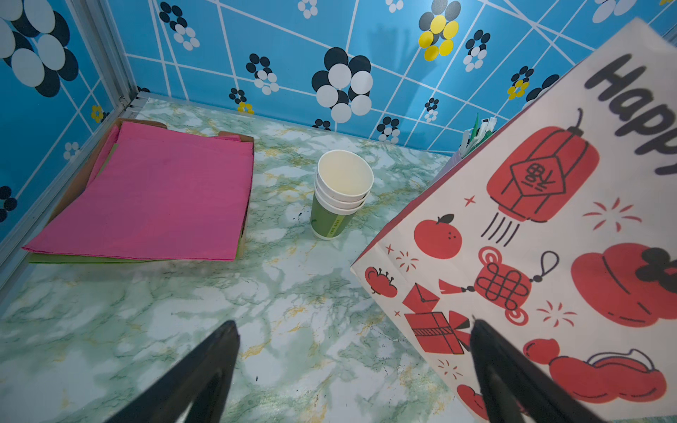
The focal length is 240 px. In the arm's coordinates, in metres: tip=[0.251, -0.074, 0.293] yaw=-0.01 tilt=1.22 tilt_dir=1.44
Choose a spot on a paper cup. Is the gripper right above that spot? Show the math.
Paper cup: pixel (344, 177)
Spot straight below the gripper: (274, 395)
Error right in the picture ≈ 0.050 m
Error up in the picture ≈ 0.275 m
Picture right, in the arm's axes = (cos(yaw), sin(yaw)) = (cos(-0.01), sin(-0.01)) = (1.000, -0.010)
Picture up, in the arm's axes = (-sin(yaw), cos(yaw)) = (0.010, 1.000)
Move = error right · picture right + error up · picture up = 0.050 · (1.000, -0.010) + 0.275 · (0.010, 1.000) = (0.053, 0.275) m
New position = tip + move = (0.251, -0.074) + (0.053, 0.275) = (0.304, 0.201) m
Distance to move = √(0.053² + 0.275²) = 0.280 m
Lined up (within 0.02 m)? 0.280 ≥ 0.02, so no
